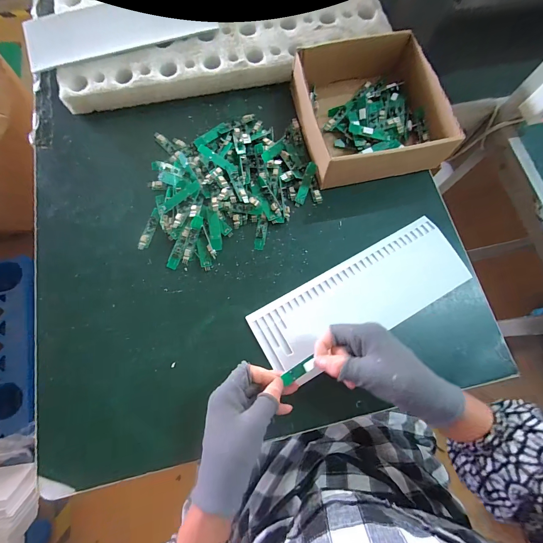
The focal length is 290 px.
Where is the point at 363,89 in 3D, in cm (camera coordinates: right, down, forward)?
(15.5, -30.8, 48.6)

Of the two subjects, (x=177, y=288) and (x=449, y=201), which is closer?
(x=177, y=288)

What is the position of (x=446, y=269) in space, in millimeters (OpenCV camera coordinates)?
(246, -3, 406)

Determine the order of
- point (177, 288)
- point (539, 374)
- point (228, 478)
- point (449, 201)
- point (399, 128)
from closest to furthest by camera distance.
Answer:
point (228, 478)
point (177, 288)
point (399, 128)
point (449, 201)
point (539, 374)

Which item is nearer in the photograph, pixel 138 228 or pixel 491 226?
pixel 138 228

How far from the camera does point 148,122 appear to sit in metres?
0.47

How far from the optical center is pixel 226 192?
0.41 m

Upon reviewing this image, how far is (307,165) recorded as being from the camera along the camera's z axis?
43.4 cm

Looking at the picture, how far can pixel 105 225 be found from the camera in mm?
420

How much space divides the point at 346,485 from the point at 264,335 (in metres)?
0.21

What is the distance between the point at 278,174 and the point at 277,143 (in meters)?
0.05

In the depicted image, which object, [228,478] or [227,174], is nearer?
[228,478]

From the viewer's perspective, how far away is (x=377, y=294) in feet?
1.29

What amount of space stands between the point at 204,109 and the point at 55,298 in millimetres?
364

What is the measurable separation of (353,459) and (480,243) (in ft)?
1.61

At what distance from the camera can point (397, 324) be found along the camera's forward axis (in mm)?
382

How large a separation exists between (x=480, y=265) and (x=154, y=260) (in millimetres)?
639

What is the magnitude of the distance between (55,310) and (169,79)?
38.5cm

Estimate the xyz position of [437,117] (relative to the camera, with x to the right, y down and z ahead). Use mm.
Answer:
(247, -230, 430)

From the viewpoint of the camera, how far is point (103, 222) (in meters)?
0.42

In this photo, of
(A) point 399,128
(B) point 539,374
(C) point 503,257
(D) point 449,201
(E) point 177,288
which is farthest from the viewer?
(B) point 539,374

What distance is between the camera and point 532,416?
10.77 inches

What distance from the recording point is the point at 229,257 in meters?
0.41
